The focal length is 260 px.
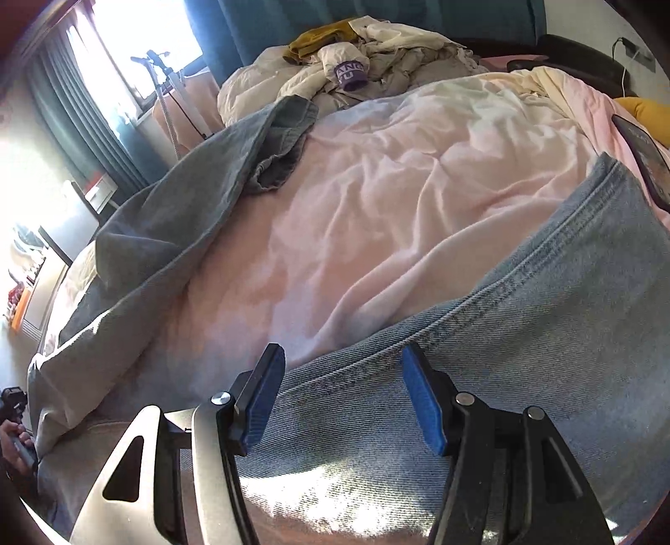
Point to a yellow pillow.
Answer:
(645, 112)

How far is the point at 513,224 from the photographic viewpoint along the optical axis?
13.5 cm

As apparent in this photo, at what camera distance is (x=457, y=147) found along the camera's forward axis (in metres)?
0.190

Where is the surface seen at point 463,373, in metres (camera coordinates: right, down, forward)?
(0.057, 0.042, 0.104)

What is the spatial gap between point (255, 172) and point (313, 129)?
0.099m

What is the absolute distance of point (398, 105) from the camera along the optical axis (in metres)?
0.273

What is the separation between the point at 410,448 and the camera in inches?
3.53

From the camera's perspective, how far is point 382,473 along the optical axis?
0.086 meters

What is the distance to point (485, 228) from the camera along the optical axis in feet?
0.457

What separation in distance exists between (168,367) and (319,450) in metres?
0.149

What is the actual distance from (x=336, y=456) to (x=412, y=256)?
4.61 inches

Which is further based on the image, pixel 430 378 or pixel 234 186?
pixel 234 186

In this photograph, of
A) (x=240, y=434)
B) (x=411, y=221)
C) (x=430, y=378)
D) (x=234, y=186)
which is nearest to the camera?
(x=240, y=434)

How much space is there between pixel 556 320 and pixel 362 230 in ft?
0.438

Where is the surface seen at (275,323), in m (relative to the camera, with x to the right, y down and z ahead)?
(-0.041, 0.027, 0.161)

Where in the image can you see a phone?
(640,154)

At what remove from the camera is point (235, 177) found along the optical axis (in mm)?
223

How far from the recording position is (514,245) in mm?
129

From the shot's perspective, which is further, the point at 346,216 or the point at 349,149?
the point at 349,149
